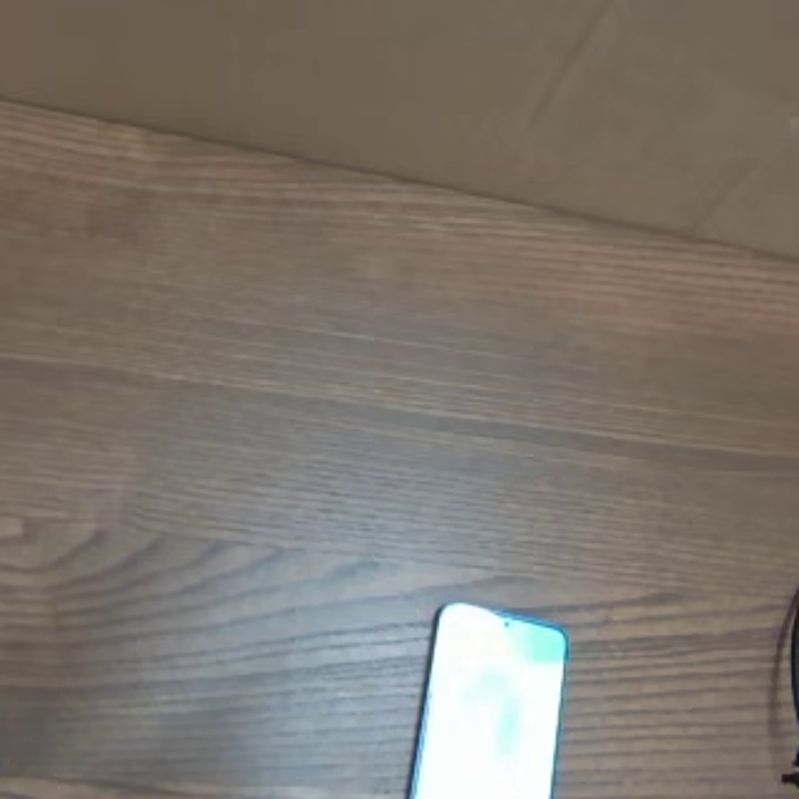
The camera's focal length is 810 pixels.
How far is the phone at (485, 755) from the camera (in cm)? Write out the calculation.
True span ~ 7.5 cm
Opposite edges: (417, 745), (554, 766)
Span in the image = sqrt((554 - 417)**2 + (766 - 745)**2) = 139 px
Distance = focal length * true span / span in the image = 810 * 7.5 / 139 = 43.7 cm
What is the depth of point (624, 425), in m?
0.512
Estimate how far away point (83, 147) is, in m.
0.489
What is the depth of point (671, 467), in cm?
51.0
